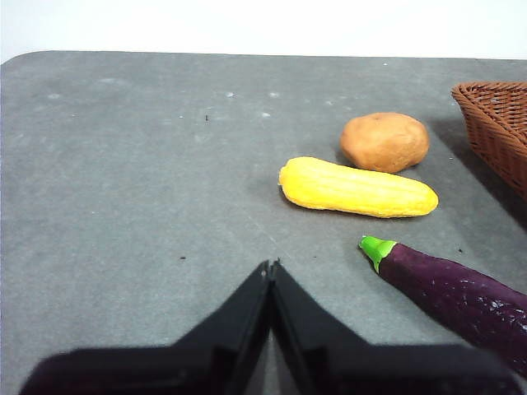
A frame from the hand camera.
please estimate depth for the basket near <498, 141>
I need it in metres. 0.347m
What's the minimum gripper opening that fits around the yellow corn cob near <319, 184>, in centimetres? 3.7cm
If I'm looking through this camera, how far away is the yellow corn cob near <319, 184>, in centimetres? 30.7cm
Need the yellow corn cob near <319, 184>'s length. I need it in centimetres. 13.3cm
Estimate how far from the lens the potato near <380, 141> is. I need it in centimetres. 35.1cm
